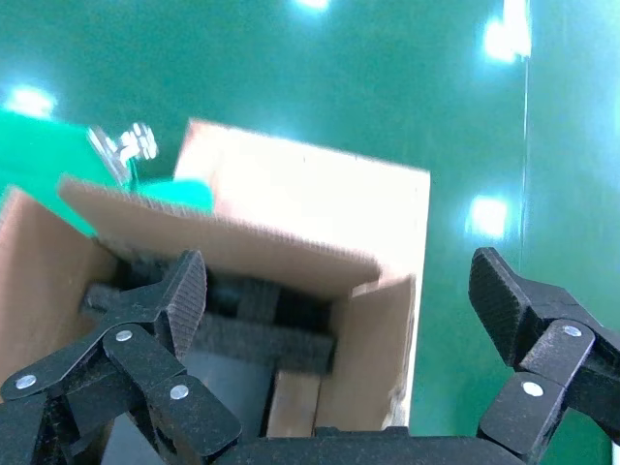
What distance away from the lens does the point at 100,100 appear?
446mm

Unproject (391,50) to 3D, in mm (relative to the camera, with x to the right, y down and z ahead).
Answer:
(98, -218, 507)

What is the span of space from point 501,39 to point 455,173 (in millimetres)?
193

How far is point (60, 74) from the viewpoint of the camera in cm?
44.4

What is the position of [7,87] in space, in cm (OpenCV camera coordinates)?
(-31.2, -14.9, 43.4)

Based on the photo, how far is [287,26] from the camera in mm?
491

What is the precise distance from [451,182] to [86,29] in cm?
43.9

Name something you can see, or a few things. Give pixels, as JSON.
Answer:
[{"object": "box", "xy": [294, 418]}, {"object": "carton", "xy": [372, 349]}]

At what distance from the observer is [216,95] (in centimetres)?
46.6

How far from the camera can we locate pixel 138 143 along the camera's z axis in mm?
443

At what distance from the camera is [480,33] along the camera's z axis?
20.86 inches

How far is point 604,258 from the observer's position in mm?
515

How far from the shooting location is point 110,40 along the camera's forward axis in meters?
0.457

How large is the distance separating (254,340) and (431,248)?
231mm

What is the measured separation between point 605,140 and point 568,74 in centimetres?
9.9
